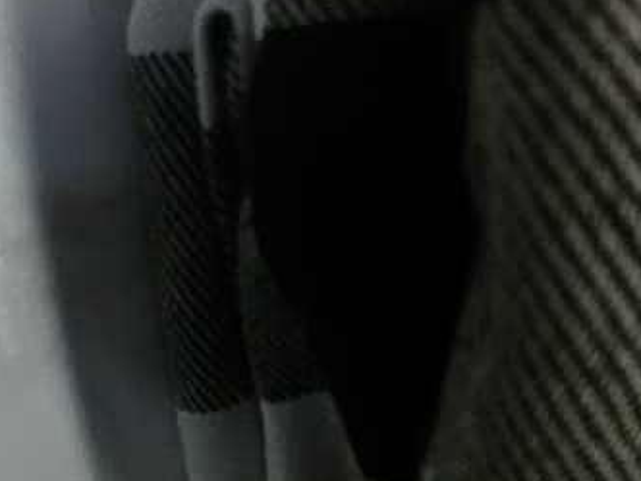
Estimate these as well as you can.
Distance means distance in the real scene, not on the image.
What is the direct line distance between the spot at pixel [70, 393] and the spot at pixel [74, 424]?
0.4 cm
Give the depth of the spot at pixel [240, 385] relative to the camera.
Approximately 6.9 cm.
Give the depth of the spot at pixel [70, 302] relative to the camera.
The depth is 6.3 cm.
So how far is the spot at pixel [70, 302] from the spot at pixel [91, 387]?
Roughly 1.0 cm.
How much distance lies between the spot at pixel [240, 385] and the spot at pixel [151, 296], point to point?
Approximately 1.4 cm.
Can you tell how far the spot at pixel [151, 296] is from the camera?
Estimated at 7.0 cm.
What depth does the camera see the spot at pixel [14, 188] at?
Roughly 5.8 cm from the viewpoint.
